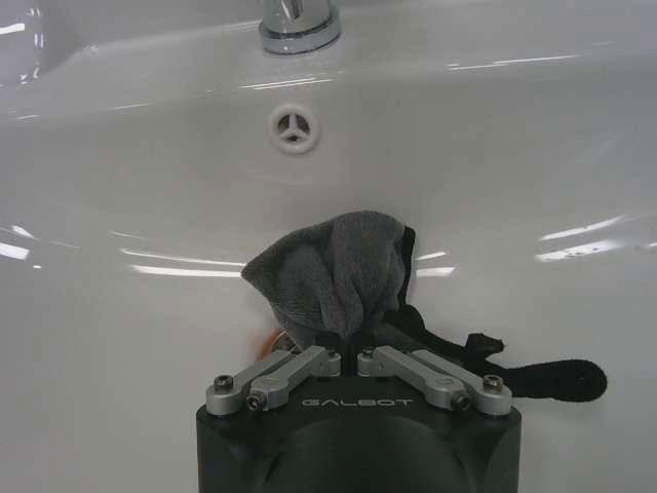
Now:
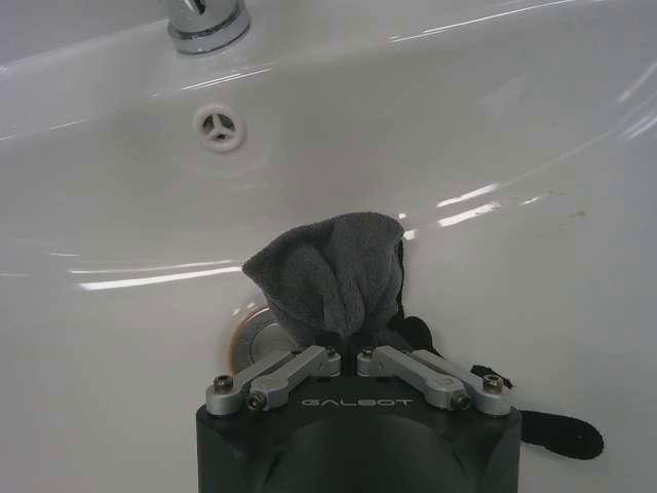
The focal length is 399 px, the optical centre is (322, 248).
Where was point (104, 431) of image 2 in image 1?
[117, 419]
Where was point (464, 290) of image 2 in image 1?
[525, 338]
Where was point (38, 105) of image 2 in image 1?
[121, 84]
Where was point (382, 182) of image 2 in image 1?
[449, 210]
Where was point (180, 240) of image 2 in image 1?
[229, 237]
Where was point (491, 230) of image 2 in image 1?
[564, 278]
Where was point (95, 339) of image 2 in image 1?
[127, 322]
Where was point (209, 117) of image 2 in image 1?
[286, 117]
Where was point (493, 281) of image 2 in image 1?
[560, 335]
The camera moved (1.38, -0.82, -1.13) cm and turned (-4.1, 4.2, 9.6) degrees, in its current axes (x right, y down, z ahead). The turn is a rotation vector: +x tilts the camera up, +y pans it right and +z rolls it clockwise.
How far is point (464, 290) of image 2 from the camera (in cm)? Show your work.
In image 1: (525, 338)
Lens distortion: small
Without the rotation = (525, 338) rotated by (4.1, -4.2, -9.6) degrees = (497, 275)
Parallax in x = 497 - 464 = 33 px
Pixels from centre = 497 - 322 = 175 px
Depth = (focal length * move right - pixels from centre * move ahead) / parallax = (399 * 1.38 - 175 * (-1.13)) / 33 = (550.62 - (-197.75)) / 33 = 748.37 / 33 = 22.7 cm
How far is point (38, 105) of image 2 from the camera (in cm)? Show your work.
In image 1: (121, 84)
Lens distortion: small
Without the rotation = (121, 84) rotated by (4.1, -4.2, -9.6) degrees = (47, 83)
Parallax in y = 83 - 105 = -22 px
Pixels from centre = 83 - 248 = -165 px
Depth = (focal length * move down - pixels from centre * move ahead) / parallax = (399 * (-0.82) - (-165) * (-1.13)) / (-22) = (-327.18 - 186.45) / (-22) = -513.63 / (-22) = 23.3 cm
